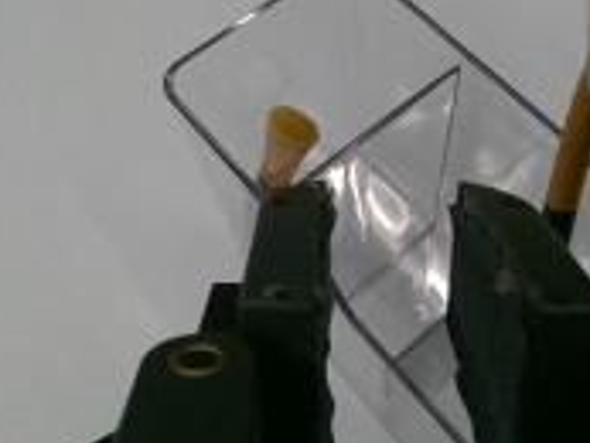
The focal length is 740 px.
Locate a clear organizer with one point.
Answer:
[390, 223]

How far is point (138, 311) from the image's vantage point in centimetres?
25.9

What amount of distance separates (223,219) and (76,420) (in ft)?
0.273

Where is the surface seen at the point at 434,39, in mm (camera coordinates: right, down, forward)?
(34, -44, 177)

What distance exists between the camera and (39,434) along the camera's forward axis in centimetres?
24.5

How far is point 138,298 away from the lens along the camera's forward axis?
261 mm

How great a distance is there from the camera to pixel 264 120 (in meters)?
0.201

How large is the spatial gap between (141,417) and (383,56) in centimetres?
15.2

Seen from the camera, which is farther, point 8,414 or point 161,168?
point 161,168

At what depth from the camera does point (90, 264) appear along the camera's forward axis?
0.268 meters

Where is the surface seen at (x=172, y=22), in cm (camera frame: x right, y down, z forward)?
(-5.2, -8.4, 31.1)

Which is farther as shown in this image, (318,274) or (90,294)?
(90,294)

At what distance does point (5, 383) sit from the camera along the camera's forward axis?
9.99 inches

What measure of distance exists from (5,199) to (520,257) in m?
0.242

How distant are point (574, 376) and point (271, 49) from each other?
0.134 metres

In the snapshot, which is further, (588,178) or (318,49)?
(318,49)

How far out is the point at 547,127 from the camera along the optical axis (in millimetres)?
163

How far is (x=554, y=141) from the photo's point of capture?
0.163m
